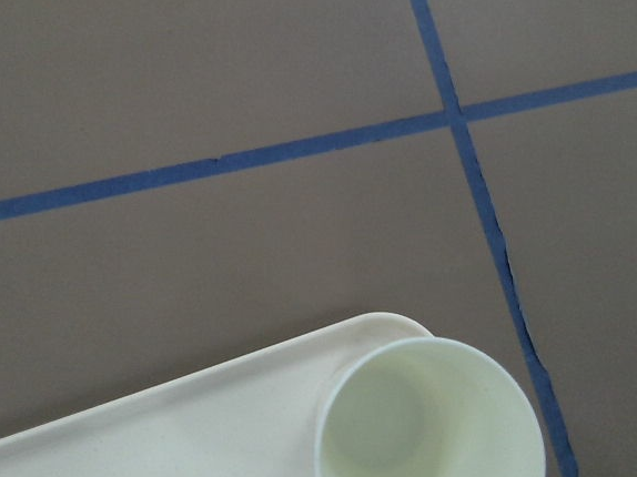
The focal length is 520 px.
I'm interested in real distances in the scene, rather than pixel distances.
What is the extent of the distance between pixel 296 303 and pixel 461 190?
103mm

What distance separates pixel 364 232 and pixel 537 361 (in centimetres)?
11.1

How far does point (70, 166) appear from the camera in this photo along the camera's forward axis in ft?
0.808

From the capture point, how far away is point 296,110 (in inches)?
10.38

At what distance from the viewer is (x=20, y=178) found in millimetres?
243

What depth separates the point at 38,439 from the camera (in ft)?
0.744

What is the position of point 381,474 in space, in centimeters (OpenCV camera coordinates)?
(3.0, 11.2, 24.3)

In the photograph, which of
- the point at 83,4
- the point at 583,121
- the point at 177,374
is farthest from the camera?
the point at 583,121

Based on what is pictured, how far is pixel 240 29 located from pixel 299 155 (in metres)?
0.073

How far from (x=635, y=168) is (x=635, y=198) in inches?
0.66

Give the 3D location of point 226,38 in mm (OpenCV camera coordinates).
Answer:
(-47, -103, 266)

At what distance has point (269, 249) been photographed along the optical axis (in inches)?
9.85

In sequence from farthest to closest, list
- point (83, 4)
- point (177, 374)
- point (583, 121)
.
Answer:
point (583, 121) > point (83, 4) > point (177, 374)

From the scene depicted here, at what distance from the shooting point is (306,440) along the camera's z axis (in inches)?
9.53

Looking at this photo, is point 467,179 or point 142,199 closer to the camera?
point 142,199

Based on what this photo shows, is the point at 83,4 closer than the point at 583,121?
Yes

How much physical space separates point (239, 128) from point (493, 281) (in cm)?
15.0

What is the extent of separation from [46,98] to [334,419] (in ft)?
0.685

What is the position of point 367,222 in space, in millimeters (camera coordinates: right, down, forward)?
(25, -8, 258)

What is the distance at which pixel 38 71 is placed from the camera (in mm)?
252

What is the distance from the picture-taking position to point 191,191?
251mm

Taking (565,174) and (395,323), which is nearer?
(395,323)

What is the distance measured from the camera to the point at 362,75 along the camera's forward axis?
0.889 ft
